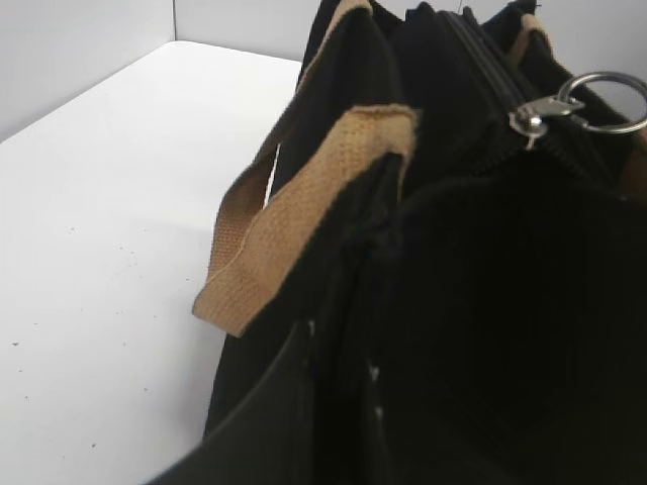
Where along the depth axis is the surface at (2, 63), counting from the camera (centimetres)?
43.4
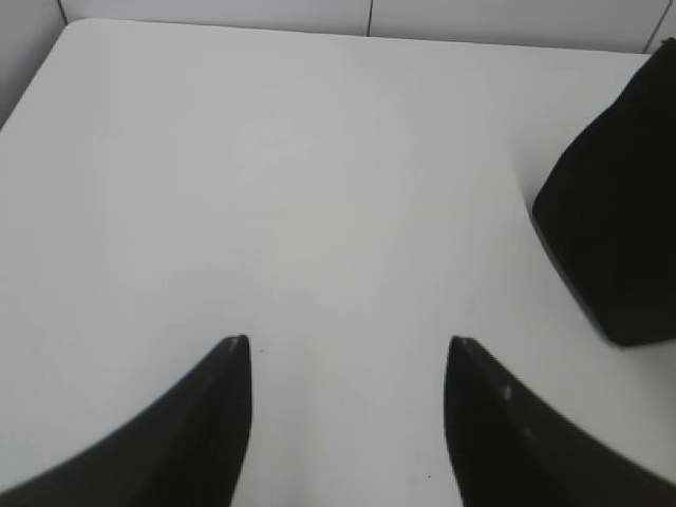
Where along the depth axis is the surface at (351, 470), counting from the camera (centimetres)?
28.4
